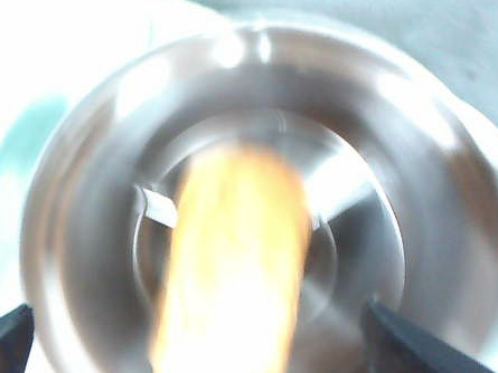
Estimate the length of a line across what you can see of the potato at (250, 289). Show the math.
Physical size ≈ 4.8 cm
Opposite edges: (163, 272), (299, 300)
Apparent size = sqrt((299 - 163)^2 + (300 - 272)^2) = 139 px
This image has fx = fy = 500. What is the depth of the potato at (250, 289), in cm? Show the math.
Depth = focal length * physical size / apparent size = 500 * 4.8 / 139 = 17.3 cm
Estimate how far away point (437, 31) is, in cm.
27.2
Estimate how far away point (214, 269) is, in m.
0.17
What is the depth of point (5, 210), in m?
0.21
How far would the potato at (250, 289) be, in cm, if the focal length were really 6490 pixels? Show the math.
Depth = focal length * physical size / apparent size = 6490 * 4.8 / 139 = 224.1 cm
